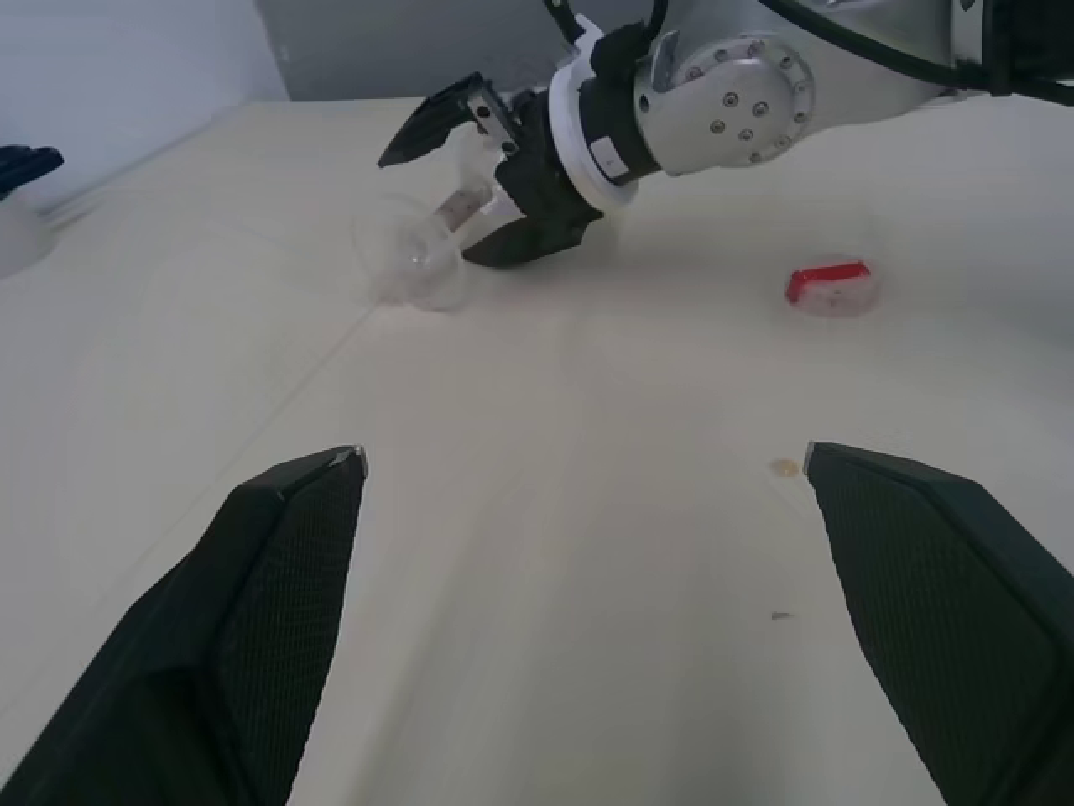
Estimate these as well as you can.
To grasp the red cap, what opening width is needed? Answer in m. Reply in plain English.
Looks like 0.024m.
